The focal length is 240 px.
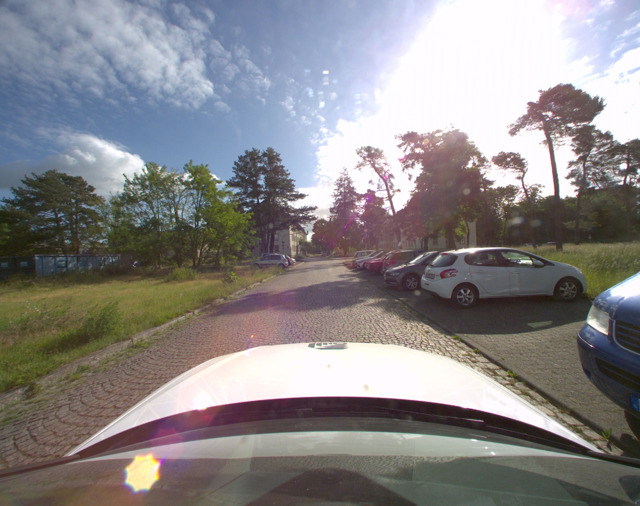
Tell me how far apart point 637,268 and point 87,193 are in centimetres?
7202

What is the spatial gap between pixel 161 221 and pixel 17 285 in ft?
33.8

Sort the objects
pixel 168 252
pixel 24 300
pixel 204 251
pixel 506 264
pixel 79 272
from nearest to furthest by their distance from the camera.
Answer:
1. pixel 506 264
2. pixel 24 300
3. pixel 79 272
4. pixel 168 252
5. pixel 204 251

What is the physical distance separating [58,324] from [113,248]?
2163 inches

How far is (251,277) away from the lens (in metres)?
14.1

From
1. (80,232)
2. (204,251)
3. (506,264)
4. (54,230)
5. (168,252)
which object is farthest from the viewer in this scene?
(80,232)

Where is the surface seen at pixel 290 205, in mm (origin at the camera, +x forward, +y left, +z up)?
(48247, 6868, 9154)

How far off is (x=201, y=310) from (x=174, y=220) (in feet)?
64.1

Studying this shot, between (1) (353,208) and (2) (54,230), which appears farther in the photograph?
(1) (353,208)

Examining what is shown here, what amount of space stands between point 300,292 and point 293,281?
373 centimetres

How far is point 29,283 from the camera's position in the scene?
13457mm

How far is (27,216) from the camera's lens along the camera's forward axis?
38.5m

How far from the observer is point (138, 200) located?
21.0 meters

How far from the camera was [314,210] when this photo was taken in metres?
46.0

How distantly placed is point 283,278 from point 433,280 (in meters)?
9.97

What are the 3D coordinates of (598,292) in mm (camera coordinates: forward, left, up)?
(2265, -2590, -381)

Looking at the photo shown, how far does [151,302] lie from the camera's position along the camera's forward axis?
278 inches

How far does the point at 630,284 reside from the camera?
2.09m

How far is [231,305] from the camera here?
24.9ft

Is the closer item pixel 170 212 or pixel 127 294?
pixel 127 294

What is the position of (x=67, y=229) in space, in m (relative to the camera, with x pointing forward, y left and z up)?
(43.21, 46.31, 3.88)

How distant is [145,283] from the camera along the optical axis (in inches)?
548

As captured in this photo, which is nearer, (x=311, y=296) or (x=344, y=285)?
(x=311, y=296)
